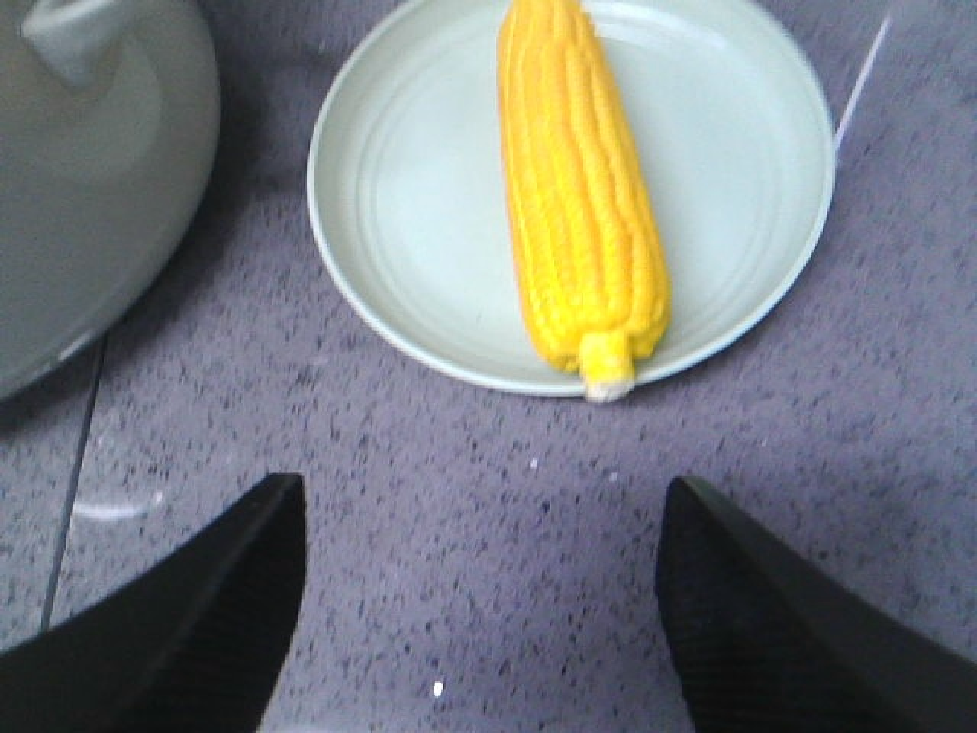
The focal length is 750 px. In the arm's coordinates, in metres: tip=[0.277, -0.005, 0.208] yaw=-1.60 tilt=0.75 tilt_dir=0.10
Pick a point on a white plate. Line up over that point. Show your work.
White plate: at (724, 100)
Going straight down, the gripper lands at: (529, 585)
Gap right in the picture ≈ 0.079 m
Gap up in the picture ≈ 0.187 m
Picture right, in the arm's axes = (cos(yaw), sin(yaw)) = (cos(-1.60), sin(-1.60)) = (-0.029, -1.000)
Picture up, in the arm's axes = (-sin(yaw), cos(yaw)) = (1.000, -0.029)
Move = gap right × picture right + gap up × picture up = 0.079 × (-0.029, -1.000) + 0.187 × (1.000, -0.029) = (0.185, -0.084) m
Target = tip + move = (0.277, -0.005) + (0.185, -0.084) = (0.462, -0.089) m
Length of the move = √(0.185² + (-0.084)²) = 0.203 m
Lined up before moving (within 0.02 m)? 0.203 ≥ 0.02, so no
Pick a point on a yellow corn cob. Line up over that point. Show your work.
Yellow corn cob: at (596, 293)
Going straight down, the gripper lands at: (529, 585)
Gap right in the picture ≈ 0.023 m
Gap up in the picture ≈ 0.083 m
Picture right, in the arm's axes = (cos(yaw), sin(yaw)) = (cos(-1.60), sin(-1.60)) = (-0.029, -1.000)
Picture up, in the arm's axes = (-sin(yaw), cos(yaw)) = (1.000, -0.029)
Move = gap right × picture right + gap up × picture up = 0.023 × (-0.029, -1.000) + 0.083 × (1.000, -0.029) = (0.082, -0.025) m
Target = tip + move = (0.277, -0.005) + (0.082, -0.025) = (0.359, -0.030) m
Length of the move = √(0.082² + (-0.025)²) = 0.086 m
Lined up before moving (within 0.02 m)? 0.086 ≥ 0.02, so no
